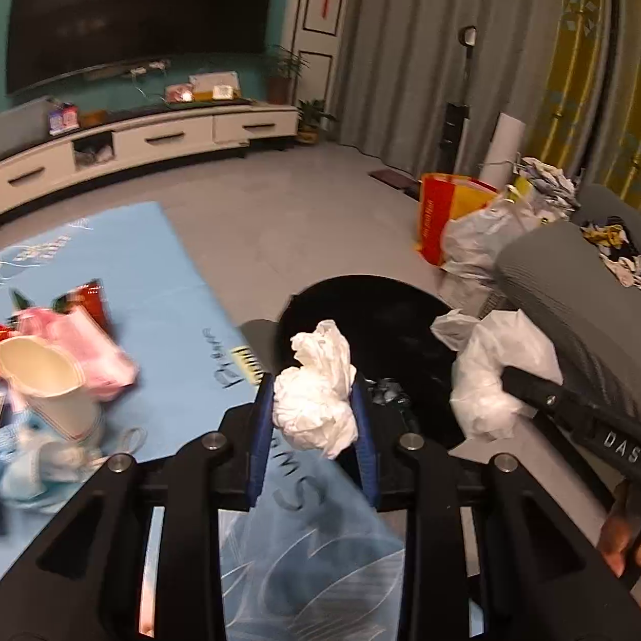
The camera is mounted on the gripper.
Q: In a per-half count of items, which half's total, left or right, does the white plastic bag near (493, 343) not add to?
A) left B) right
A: A) left
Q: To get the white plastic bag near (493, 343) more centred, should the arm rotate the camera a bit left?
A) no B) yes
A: A) no
